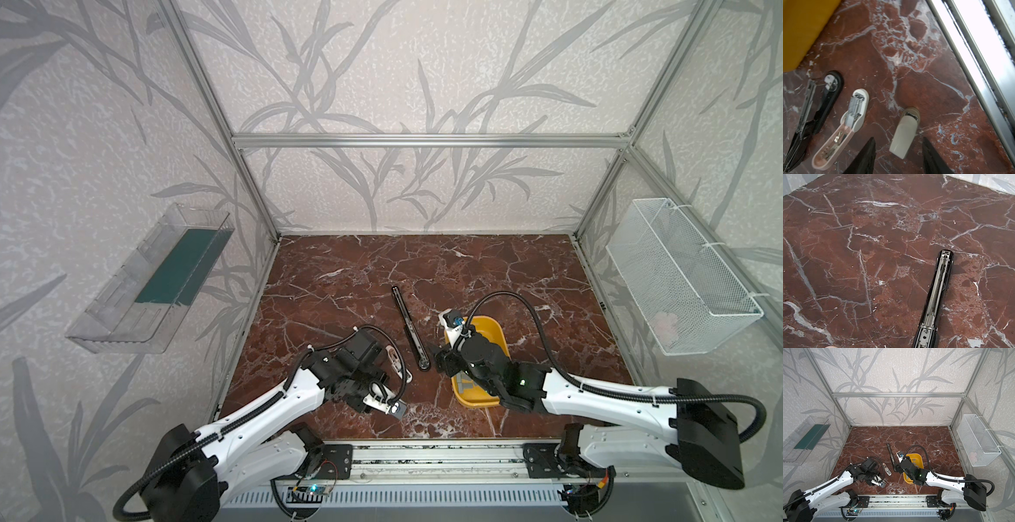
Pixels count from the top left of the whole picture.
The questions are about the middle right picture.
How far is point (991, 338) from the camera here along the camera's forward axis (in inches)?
11.06

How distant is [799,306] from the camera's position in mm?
358

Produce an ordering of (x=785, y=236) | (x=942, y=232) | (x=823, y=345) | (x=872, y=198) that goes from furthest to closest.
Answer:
(x=872, y=198), (x=785, y=236), (x=942, y=232), (x=823, y=345)

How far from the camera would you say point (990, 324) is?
295mm

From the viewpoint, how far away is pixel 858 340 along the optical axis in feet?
0.996

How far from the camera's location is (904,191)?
57.0cm

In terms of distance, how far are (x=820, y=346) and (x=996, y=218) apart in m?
0.395

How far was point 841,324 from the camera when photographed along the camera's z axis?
326 millimetres

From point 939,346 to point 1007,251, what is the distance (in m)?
0.218

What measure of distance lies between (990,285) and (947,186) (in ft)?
1.004

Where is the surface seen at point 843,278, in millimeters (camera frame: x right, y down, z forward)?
(-92, 30, 391)

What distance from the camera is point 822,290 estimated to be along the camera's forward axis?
1.233 feet

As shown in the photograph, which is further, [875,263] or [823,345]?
[875,263]

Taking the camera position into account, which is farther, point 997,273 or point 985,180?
point 985,180

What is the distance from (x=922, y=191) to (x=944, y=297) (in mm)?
306

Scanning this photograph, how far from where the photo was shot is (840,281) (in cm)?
38.6

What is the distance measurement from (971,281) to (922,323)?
0.408 feet

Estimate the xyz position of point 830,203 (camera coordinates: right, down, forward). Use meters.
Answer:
(-0.152, -0.117, 0.563)

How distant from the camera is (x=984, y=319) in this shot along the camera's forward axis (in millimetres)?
303

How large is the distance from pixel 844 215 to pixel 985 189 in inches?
13.01

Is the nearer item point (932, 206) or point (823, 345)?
point (823, 345)

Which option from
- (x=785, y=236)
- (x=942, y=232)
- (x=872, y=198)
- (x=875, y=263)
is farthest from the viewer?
(x=872, y=198)

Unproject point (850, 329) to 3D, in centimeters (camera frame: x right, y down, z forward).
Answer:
(-6.7, 9.2, 31.9)
